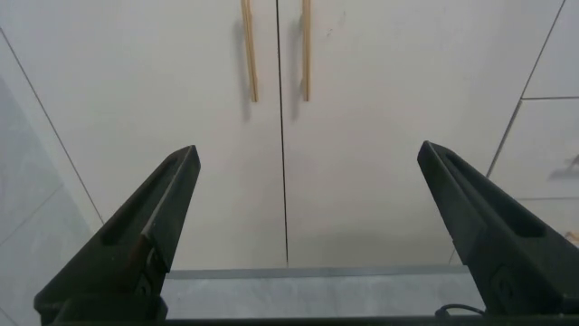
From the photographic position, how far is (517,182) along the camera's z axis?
1.866 ft

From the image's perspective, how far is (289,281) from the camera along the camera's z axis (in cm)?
80.3

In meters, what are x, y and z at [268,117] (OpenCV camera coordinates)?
(-0.033, -0.081, 0.479)

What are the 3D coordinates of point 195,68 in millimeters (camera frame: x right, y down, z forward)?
(-137, -146, 435)

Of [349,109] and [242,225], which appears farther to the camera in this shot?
[242,225]

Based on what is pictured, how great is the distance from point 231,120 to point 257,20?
158mm

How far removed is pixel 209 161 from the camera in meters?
0.528

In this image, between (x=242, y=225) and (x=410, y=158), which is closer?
(x=410, y=158)

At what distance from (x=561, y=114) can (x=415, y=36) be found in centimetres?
30.1

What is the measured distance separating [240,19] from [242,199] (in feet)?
1.047

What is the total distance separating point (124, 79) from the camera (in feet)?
1.460

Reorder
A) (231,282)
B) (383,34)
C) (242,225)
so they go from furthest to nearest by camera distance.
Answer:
(231,282)
(242,225)
(383,34)

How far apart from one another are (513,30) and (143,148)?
599 mm

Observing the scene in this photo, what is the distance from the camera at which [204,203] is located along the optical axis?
583 mm

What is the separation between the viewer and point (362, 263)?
0.699 metres

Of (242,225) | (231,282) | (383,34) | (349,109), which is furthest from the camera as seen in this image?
(231,282)

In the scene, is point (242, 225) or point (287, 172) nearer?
point (287, 172)

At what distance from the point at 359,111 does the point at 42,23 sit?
471 mm

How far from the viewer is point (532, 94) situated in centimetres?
46.7

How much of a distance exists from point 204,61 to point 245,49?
6.4cm

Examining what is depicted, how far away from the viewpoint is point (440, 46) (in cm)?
42.2

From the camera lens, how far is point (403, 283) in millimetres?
795

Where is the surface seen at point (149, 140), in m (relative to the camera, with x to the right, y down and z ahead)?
(-0.238, -0.046, 0.505)
